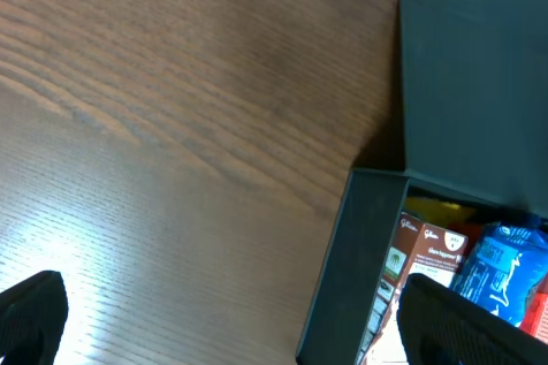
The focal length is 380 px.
can u tell if the blue snack packet is left or right of gripper
Tell me briefly. -> The lateral correction needed for the blue snack packet is to the right.
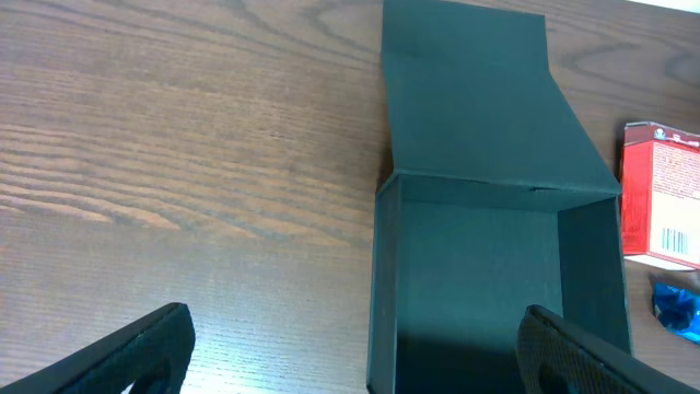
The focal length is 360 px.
can u tell if the blue packet is left or right of gripper
Tell me briefly. -> The lateral correction needed for the blue packet is to the right.
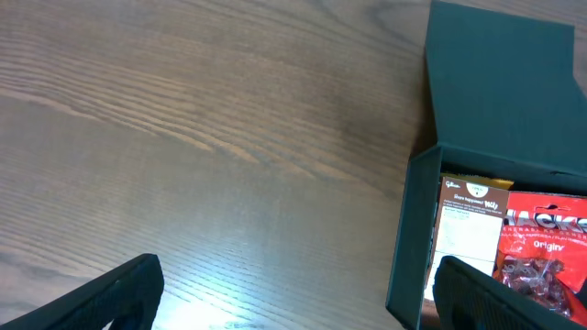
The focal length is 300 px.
can u tell if the box @ <510, 102> is left or right of gripper
Tell me briefly. -> The lateral correction needed for the box @ <510, 102> is to the right.
